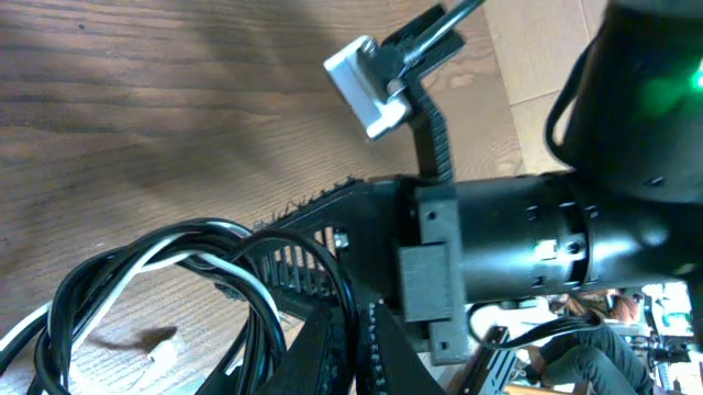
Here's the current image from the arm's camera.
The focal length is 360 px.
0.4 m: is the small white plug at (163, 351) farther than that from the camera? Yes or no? No.
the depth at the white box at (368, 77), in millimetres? It's 146 mm away.
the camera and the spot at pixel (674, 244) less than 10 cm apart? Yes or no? No.
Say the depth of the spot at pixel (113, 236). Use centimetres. The camera is 21.2 cm from the spot at pixel (113, 236).
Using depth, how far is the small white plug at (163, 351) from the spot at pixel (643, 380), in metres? Close to 1.995 m.
